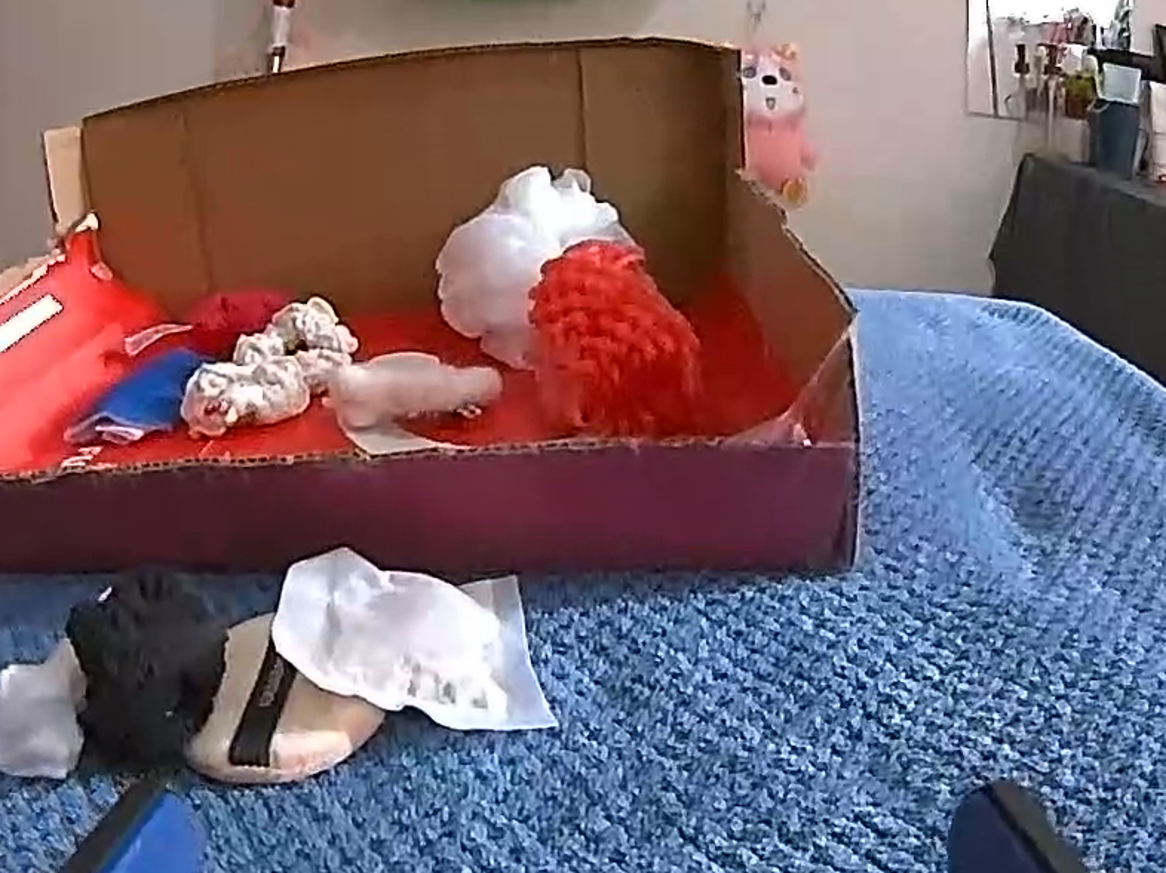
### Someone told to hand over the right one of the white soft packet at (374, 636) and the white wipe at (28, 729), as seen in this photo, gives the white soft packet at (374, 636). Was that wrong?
no

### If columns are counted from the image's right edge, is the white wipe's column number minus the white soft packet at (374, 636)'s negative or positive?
positive

